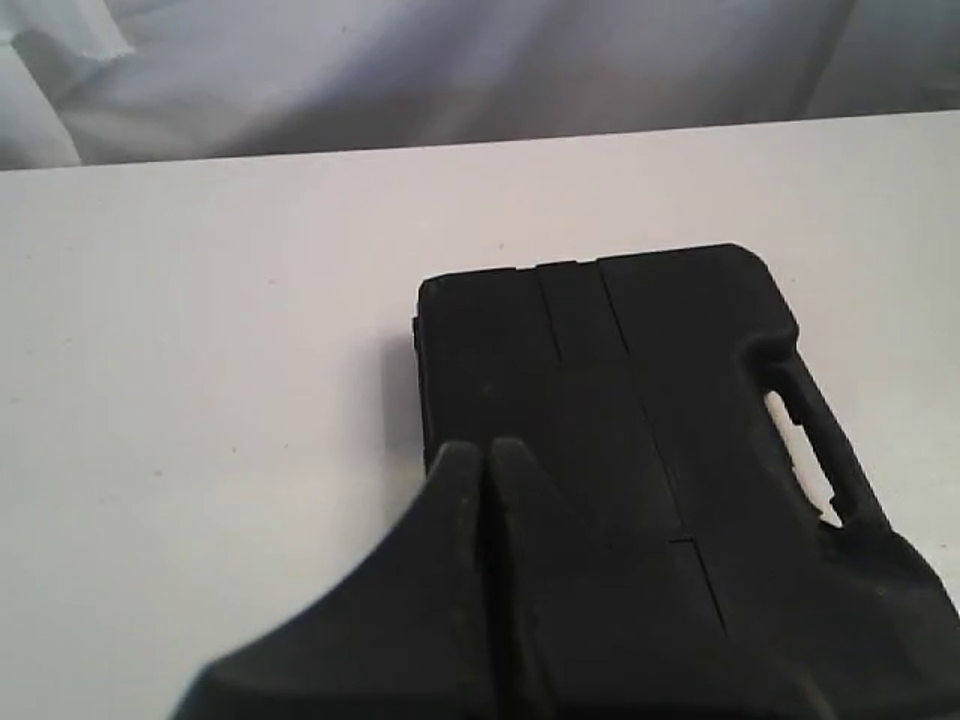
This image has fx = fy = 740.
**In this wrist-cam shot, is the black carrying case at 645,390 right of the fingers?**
Yep

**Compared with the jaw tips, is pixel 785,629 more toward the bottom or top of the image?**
Pixel 785,629 is closer to the bottom edge than the jaw tips.

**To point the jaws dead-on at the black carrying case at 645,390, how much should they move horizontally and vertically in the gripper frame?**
You'd move 0.087 meters right and 0.097 meters down.

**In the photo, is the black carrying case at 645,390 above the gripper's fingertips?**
Yep.

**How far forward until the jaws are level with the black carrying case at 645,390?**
About 0.253 meters, forward only.

